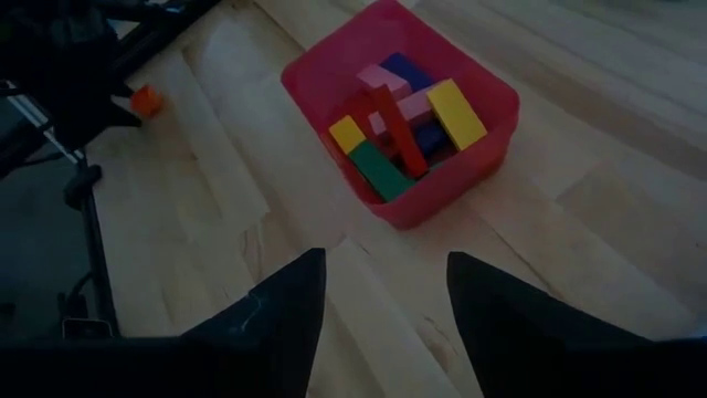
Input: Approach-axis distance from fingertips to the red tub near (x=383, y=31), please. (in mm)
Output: Roughly 282 mm ahead of the tips.
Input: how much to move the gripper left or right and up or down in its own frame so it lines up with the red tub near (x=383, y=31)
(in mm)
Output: Aligning the claw with the red tub near (x=383, y=31) in gripper coordinates takes 15 mm right and 87 mm up.
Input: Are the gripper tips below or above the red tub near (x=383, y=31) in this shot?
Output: The gripper tips appear below the red tub near (x=383, y=31) in the shot.
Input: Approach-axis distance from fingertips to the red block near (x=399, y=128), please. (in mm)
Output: Roughly 188 mm ahead of the tips.
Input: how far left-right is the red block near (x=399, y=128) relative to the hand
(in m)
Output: 0.022 m right to line up with the red block near (x=399, y=128).
